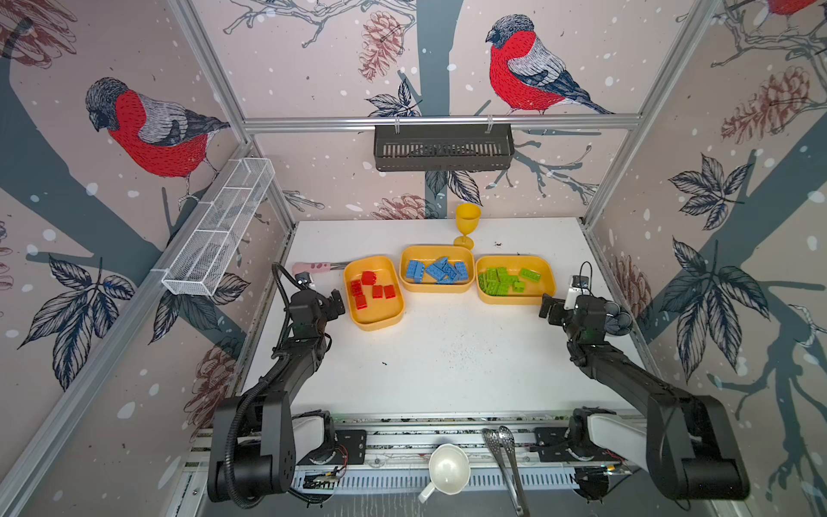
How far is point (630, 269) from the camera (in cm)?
103.2
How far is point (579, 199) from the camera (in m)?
1.229
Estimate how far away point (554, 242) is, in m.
1.186
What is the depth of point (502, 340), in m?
0.929
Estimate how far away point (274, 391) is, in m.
0.463
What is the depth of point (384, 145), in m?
0.978
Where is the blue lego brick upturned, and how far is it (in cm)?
(415, 269), 106.8 cm
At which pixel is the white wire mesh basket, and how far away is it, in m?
(231, 201), 0.872 m
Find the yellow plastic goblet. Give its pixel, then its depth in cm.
(468, 216), 106.2 cm
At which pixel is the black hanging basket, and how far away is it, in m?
(489, 147), 0.979 m
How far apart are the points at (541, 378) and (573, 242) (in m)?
0.563
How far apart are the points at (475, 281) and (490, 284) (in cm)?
8.6
